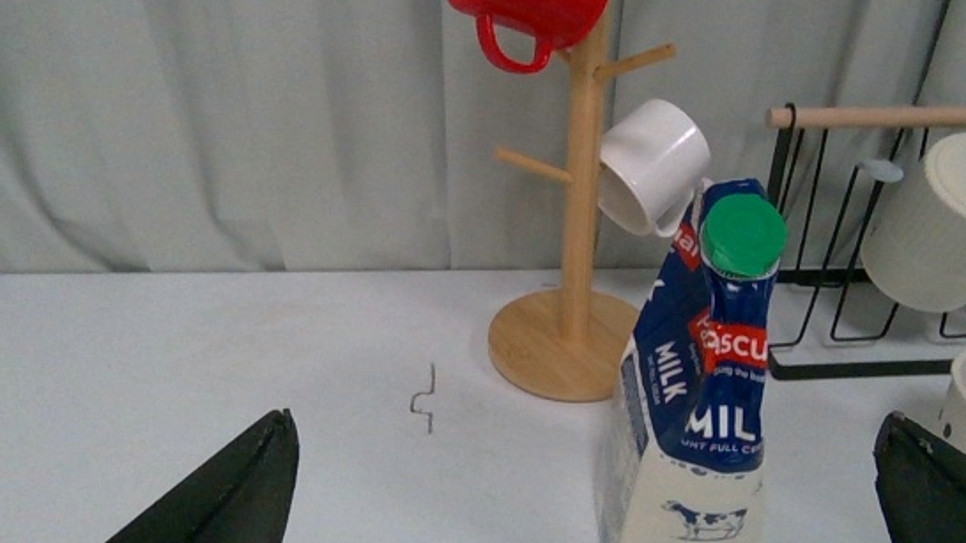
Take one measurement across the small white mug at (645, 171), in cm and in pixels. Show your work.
Actual size ~ 8.7 cm
Endpoints: (619, 224), (677, 108)
Size in the image = sqrt((677 - 619)**2 + (224 - 108)**2) = 130 px
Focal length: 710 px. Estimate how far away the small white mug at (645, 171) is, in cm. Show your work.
Depth = focal length * actual size / size in the image = 710 * 8.7 / 130 = 47.5 cm
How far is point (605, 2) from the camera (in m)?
0.360
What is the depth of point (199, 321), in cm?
56.2
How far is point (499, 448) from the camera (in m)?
0.443
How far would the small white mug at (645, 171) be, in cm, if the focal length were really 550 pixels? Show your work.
Depth = focal length * actual size / size in the image = 550 * 8.7 / 130 = 36.8 cm
